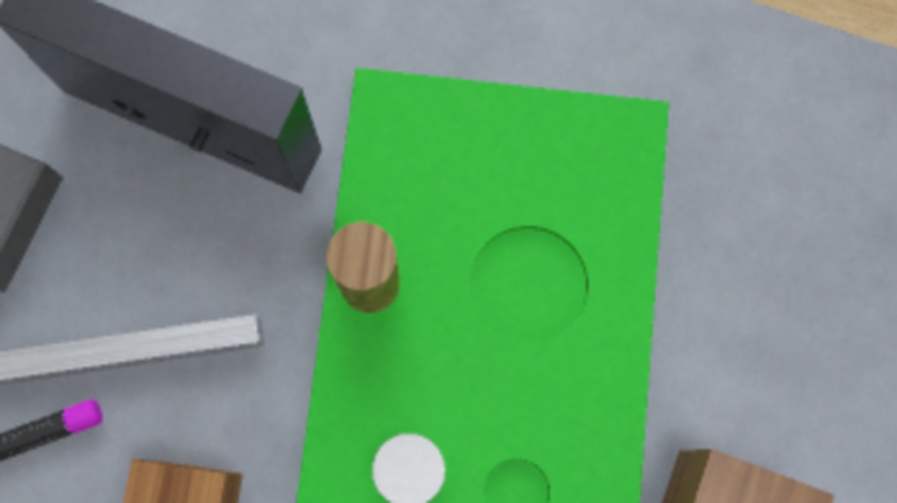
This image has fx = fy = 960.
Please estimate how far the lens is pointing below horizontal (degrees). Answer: 77
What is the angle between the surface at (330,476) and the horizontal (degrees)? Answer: 0
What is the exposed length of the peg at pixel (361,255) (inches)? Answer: 1.9
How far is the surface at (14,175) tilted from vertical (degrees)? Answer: 89
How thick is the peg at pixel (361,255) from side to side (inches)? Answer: 0.9
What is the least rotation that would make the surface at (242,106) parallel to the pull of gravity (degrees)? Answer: 89
